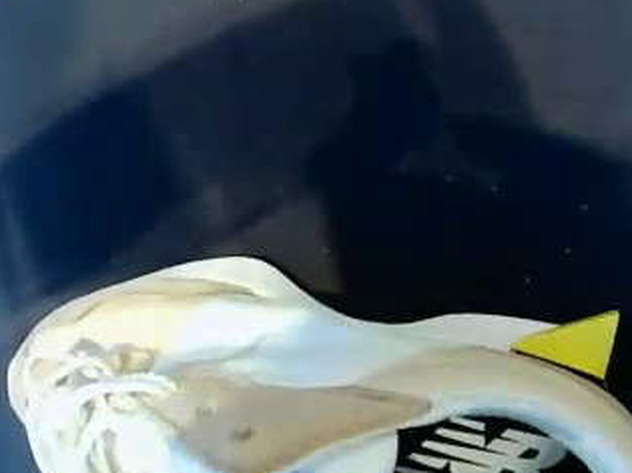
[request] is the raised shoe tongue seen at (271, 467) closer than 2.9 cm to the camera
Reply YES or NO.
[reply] NO
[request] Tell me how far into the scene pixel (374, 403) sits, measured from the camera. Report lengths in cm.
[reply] 8.4 cm
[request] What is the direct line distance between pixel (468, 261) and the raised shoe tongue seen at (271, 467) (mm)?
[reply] 129 mm
